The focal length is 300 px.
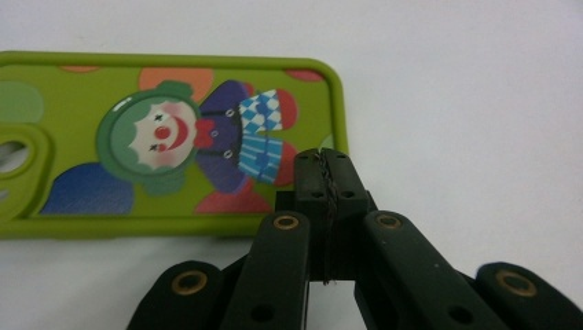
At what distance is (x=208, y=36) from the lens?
0.147 m

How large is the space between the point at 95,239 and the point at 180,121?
0.176ft

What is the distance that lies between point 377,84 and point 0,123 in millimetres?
155

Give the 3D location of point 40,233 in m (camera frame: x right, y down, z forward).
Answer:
(-0.085, 0.023, 0.100)

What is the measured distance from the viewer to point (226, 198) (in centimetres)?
10.8

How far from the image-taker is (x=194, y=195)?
0.108 meters

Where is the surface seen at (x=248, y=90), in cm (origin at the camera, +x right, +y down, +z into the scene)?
(-1.8, -3.2, 12.5)

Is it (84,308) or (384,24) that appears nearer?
(84,308)

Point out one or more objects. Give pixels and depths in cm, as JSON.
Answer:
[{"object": "green phone case", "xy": [171, 138], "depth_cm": 11.5}]

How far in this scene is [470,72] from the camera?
0.152m

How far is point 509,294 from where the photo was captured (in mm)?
50

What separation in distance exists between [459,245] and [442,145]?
44 mm

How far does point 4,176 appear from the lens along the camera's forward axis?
10.4 centimetres

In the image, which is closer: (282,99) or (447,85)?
(282,99)

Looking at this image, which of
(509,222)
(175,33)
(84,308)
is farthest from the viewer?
(175,33)

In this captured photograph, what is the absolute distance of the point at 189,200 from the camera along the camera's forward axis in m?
0.107

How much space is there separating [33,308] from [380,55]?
0.575ft

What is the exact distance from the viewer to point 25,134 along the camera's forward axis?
4.31 inches
